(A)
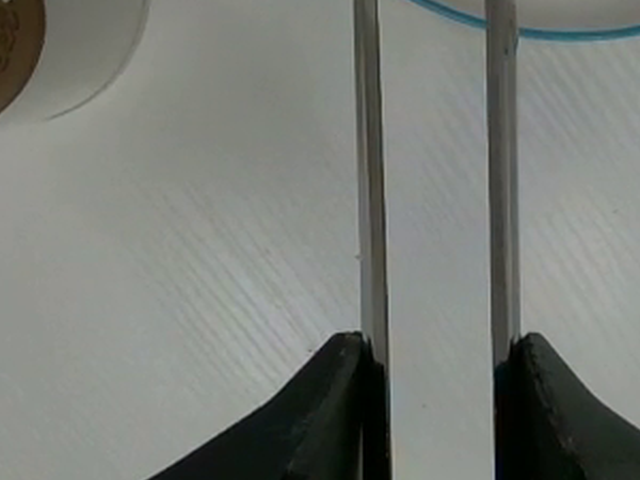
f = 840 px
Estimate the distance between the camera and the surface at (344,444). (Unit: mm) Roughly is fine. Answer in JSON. {"answer_mm": 127}
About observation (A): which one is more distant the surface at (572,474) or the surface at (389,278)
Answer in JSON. {"answer": "surface at (389,278)"}
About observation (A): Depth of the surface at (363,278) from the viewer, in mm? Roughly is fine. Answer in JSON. {"answer_mm": 290}
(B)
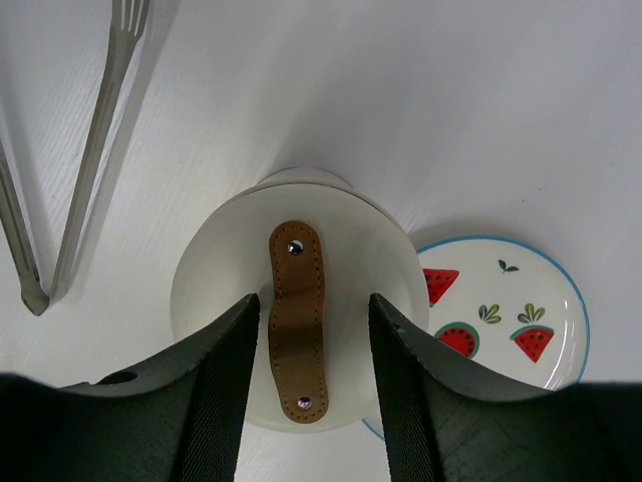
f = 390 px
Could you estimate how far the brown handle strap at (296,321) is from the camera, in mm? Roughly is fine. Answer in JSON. {"answer_mm": 142}
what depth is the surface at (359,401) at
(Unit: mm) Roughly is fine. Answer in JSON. {"answer_mm": 158}
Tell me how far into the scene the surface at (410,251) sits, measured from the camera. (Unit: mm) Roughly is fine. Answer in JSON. {"answer_mm": 151}
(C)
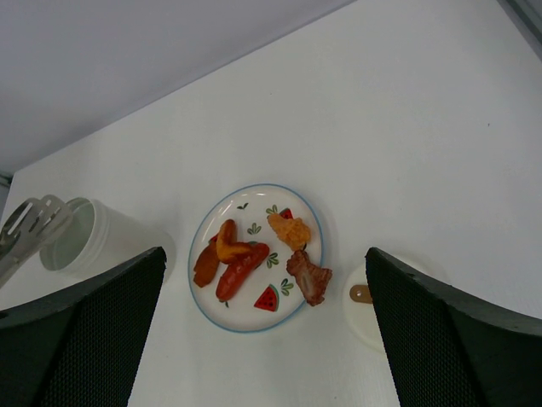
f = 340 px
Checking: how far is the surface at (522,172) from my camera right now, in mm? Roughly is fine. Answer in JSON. {"answer_mm": 362}
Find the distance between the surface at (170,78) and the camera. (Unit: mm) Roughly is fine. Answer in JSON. {"answer_mm": 705}
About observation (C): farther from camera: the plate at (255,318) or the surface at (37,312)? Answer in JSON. {"answer": "plate at (255,318)"}
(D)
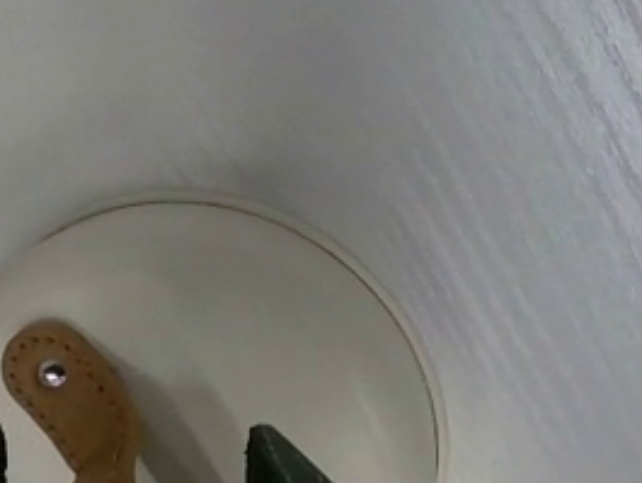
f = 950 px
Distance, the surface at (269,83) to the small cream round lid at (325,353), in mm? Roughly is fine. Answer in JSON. {"answer_mm": 53}
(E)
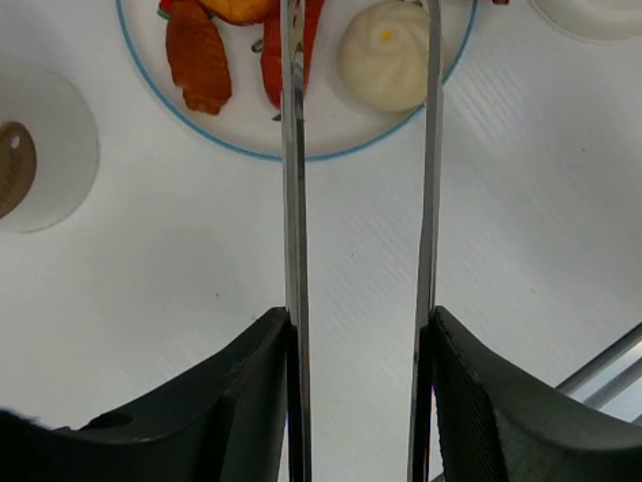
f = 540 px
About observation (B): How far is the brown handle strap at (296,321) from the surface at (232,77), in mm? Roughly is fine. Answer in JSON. {"answer_mm": 207}
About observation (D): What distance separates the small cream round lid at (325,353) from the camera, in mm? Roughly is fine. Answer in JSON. {"answer_mm": 171}
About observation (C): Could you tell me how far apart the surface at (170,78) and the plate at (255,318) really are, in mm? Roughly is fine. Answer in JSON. {"answer_mm": 533}
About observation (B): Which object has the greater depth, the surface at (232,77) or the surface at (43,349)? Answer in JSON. {"answer": "surface at (43,349)"}
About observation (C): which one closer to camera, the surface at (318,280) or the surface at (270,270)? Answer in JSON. {"answer": "surface at (318,280)"}
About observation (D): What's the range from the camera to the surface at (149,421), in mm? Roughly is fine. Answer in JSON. {"answer_mm": 173}
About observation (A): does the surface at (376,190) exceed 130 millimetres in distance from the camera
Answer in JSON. {"answer": true}
